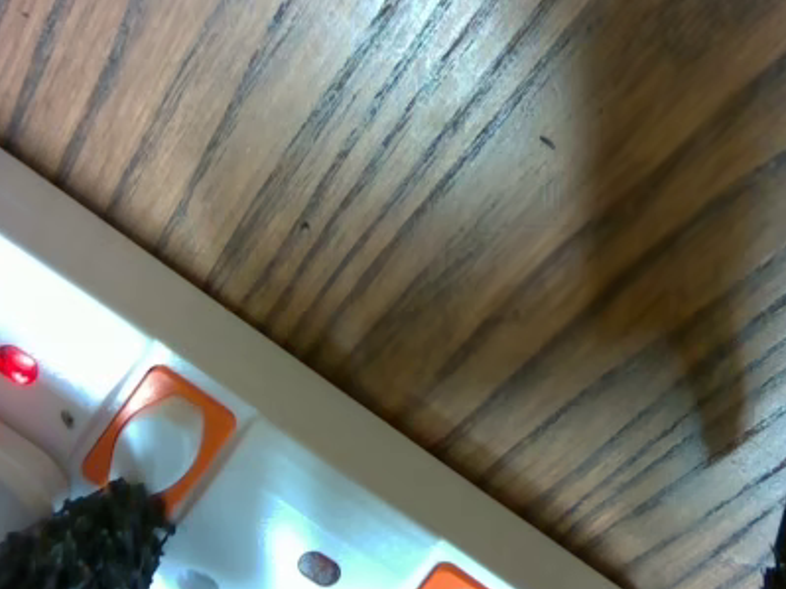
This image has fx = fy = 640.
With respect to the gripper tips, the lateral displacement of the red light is 68 mm left.
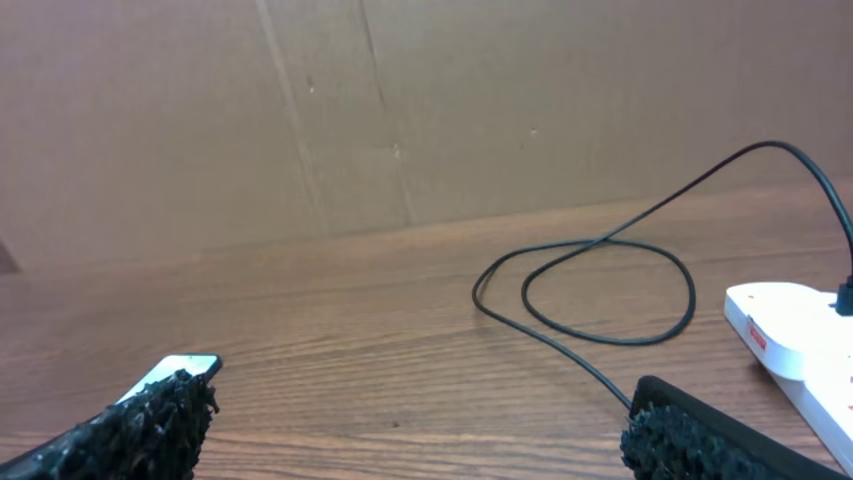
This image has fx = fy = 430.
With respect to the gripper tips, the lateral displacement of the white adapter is 227 mm right.
